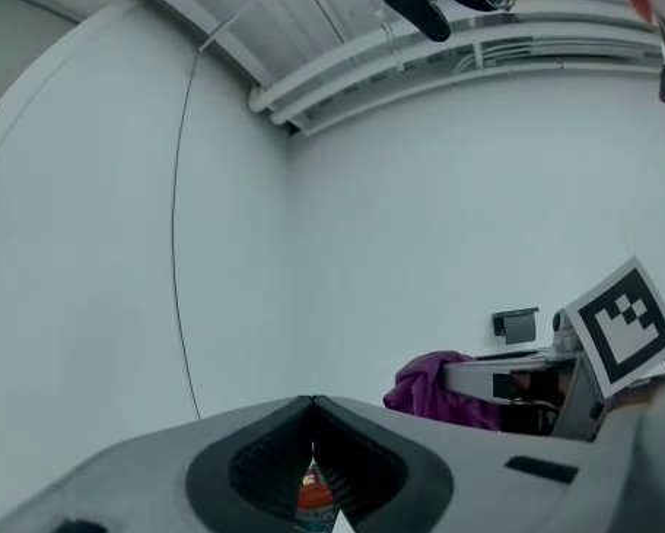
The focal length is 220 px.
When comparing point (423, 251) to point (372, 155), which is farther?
point (372, 155)

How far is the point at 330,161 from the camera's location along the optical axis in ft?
4.836

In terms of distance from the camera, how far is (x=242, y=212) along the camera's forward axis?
107.6cm

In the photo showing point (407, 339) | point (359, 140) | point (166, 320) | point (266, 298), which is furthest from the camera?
point (359, 140)

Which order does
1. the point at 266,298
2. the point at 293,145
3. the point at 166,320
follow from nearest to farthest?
the point at 166,320 → the point at 266,298 → the point at 293,145

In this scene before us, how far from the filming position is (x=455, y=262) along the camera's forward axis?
3.245 feet

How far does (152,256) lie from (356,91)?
1850 mm

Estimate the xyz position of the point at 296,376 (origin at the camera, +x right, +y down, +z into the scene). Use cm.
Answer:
(-20.1, 63.6, 117.3)

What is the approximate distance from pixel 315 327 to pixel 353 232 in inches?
22.92

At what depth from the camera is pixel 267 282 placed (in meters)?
1.138

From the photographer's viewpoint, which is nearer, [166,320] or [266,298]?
[166,320]

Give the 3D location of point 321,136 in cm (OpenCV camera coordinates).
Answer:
(-6.8, -99.5, 158.3)

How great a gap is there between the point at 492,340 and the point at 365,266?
2.316ft

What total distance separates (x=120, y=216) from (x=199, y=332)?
1.604 ft

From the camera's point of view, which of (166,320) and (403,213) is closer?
(166,320)

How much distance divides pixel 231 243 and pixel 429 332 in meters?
1.010

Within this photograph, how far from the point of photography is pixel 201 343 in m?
0.705

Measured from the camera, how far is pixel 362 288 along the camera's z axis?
1.157 m

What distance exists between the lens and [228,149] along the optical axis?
1.056 m

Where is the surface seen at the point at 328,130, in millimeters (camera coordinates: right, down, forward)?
(-12, -1036, 1570)

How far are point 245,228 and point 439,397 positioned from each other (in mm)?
1093

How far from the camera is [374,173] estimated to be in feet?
4.259

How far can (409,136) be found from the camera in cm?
125.5
